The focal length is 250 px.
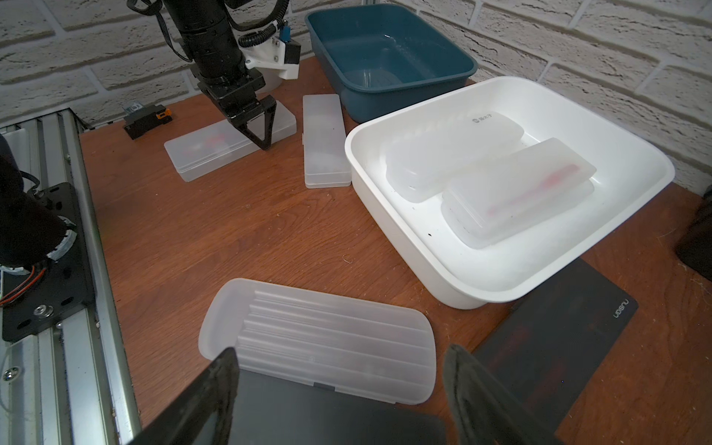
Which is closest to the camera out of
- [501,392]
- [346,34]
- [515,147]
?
[501,392]

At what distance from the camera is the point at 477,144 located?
1.175ft

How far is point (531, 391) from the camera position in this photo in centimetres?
20.8

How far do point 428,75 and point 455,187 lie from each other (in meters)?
0.352

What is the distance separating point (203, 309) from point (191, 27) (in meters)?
0.278

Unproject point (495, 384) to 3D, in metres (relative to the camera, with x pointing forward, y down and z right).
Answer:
(0.076, 0.047, 0.047)

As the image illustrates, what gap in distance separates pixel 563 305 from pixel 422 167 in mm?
202

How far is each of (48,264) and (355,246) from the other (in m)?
0.341

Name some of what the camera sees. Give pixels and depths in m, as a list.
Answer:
- black case (327, 408): 0.193 m

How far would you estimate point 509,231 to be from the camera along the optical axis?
0.302 metres

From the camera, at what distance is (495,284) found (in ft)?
0.919

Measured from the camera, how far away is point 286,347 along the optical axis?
226 mm

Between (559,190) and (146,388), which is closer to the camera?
(146,388)

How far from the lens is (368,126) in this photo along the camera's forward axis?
1.083 ft

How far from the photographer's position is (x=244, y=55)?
12.61 inches

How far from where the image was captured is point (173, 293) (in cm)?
27.2

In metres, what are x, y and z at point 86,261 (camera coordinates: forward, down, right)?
(0.285, 0.046, -0.294)

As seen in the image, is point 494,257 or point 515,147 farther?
point 515,147
